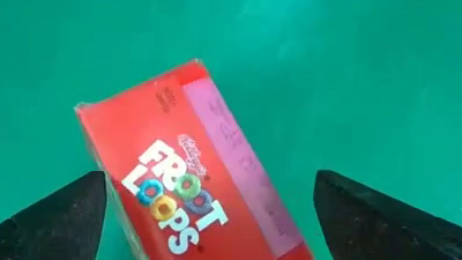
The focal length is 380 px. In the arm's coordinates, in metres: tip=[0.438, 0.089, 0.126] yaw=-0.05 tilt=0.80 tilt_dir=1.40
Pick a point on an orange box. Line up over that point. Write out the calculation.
Orange box: pixel (221, 249)
Going straight down, the gripper lands at: (220, 190)
Error right in the picture ≈ -0.001 m
Error up in the picture ≈ -0.016 m
Picture right, in the arm's axes = (cos(yaw), sin(yaw)) = (cos(-0.05), sin(-0.05)) = (0.999, -0.050)
Picture up, in the arm's axes = (-sin(yaw), cos(yaw)) = (0.050, 0.999)
Move = error right × picture right + error up × picture up = -0.001 × (0.999, -0.050) + (-0.016) × (0.050, 0.999) = (-0.002, -0.016) m
New position = tip + move = (0.438, 0.089) + (-0.002, -0.016) = (0.436, 0.073) m
Length of the move = √((-0.002)² + (-0.016)²) = 0.016 m
Lined up before the move (within 0.02 m)? 0.016 < 0.02, so yes
